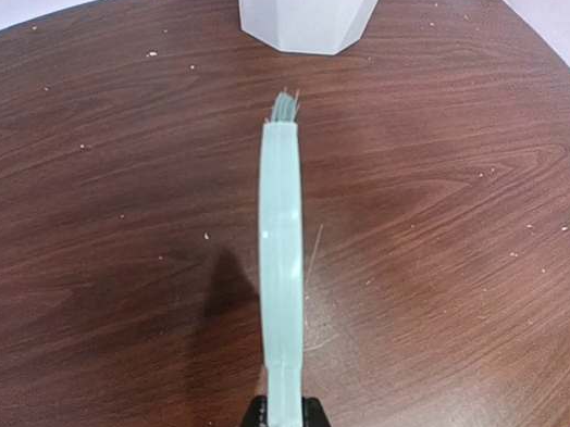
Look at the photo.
how far between pixel x=273, y=197 and pixel x=360, y=387
Answer in inches. 7.9 inches.
Along the viewing direction, how far away is pixel x=273, y=197? Answer in inches. 3.4 inches.
Please determine how far apart pixel x=273, y=177 and pixel x=495, y=95 are. Answer in inches. 18.4 inches.
